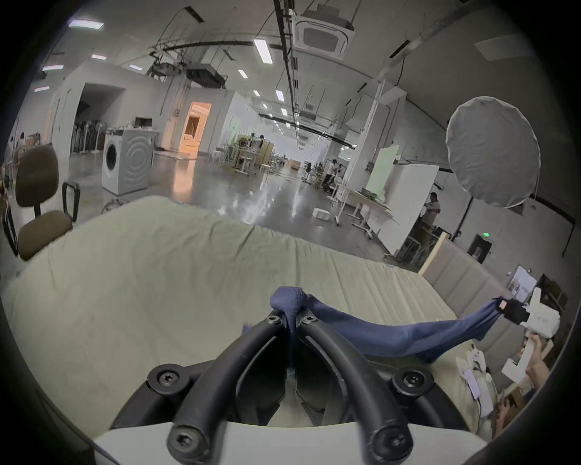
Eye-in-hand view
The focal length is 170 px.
the surface at column 215, row 172 / the surface at column 156, row 323 distance (feet): 16
the surface at column 232, row 150 / the surface at column 347, row 212 distance (feet): 16
the surface at column 347, row 212 z-depth (feet): 16
